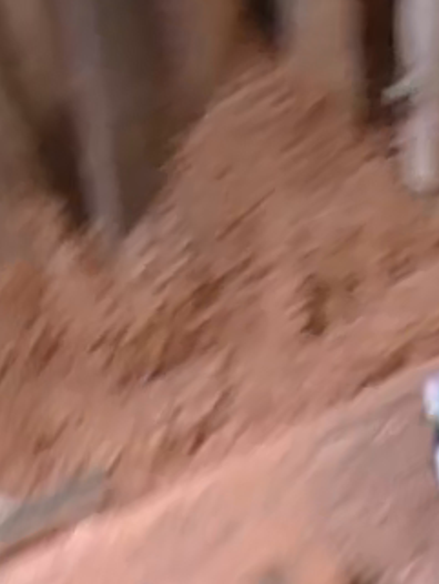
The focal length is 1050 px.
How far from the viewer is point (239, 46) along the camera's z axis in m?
1.185

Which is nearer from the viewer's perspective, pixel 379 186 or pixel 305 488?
pixel 305 488

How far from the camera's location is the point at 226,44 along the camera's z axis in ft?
3.881

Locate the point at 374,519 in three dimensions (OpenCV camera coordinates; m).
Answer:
(0.101, 0.148, 0.669)

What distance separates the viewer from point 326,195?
1.231 m

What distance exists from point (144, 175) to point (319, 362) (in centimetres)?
29.7

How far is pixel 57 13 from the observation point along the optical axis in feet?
3.789

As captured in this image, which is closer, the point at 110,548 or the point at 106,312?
the point at 110,548

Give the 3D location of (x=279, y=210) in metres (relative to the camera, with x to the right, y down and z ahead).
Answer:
(0.069, -0.093, 1.230)

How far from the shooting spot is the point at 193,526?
2.195 feet

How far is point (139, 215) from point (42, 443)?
294 millimetres

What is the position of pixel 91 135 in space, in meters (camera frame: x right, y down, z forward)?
(-0.143, -0.173, 1.211)

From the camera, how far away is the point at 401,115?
47.48 inches

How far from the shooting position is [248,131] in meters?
1.219

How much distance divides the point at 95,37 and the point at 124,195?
174 mm

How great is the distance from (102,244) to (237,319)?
0.587 feet

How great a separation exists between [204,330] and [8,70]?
0.359 m

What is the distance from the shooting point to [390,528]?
2.181 ft

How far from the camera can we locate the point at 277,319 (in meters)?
1.245

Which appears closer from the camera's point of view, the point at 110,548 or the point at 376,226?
the point at 110,548

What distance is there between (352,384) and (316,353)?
0.186 ft
